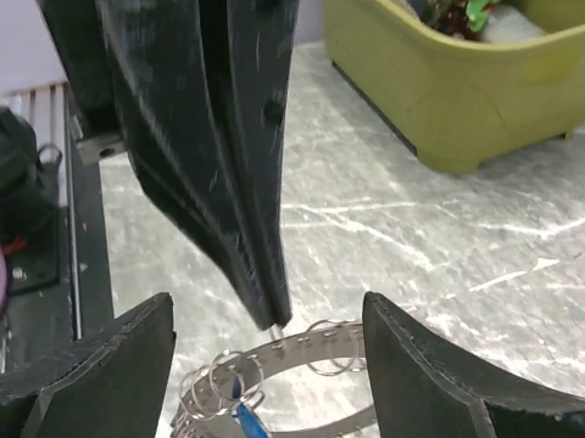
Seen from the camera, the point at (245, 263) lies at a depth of 16 centimetres.
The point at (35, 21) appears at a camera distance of 67 centimetres.
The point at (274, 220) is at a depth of 16 centimetres.
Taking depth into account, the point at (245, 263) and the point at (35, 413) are 10 centimetres apart.
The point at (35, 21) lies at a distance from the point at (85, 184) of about 27 centimetres.
